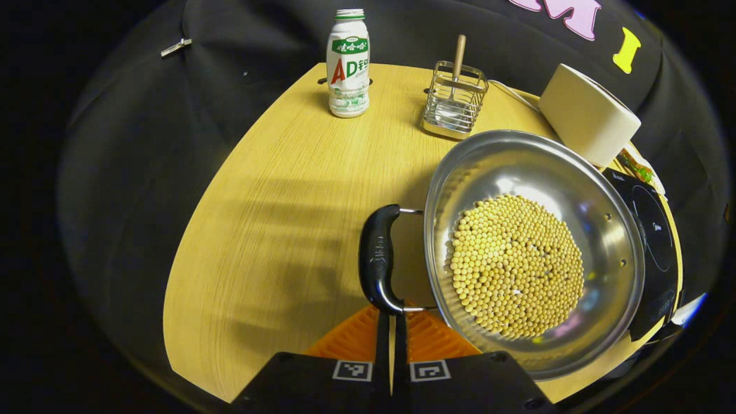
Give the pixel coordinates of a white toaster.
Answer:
[589, 115]

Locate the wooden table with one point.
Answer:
(272, 210)

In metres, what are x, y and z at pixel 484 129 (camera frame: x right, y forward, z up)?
(0.196, 0.332, 0.152)

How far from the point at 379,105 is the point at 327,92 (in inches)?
4.49

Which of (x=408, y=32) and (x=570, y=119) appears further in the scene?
(x=408, y=32)

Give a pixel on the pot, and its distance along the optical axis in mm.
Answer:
(533, 252), 196 mm

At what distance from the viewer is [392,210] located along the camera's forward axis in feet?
0.475

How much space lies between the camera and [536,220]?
0.712 ft

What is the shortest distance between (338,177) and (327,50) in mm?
198

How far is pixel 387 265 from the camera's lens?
12.5 centimetres

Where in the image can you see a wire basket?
(454, 101)

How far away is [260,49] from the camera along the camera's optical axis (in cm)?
44.1

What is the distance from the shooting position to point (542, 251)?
0.641 feet

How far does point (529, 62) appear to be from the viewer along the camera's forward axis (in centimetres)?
42.4

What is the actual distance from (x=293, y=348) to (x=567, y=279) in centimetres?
29.4

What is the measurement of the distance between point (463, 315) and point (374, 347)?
115 mm

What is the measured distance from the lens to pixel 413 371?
61 mm

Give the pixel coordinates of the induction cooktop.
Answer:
(653, 245)

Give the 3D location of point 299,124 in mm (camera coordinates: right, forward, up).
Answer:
(-107, 315, 138)

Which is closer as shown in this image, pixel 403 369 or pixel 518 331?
pixel 403 369

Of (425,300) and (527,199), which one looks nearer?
(425,300)

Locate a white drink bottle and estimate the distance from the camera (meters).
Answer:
(348, 63), 0.241 meters

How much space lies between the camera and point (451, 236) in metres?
0.214
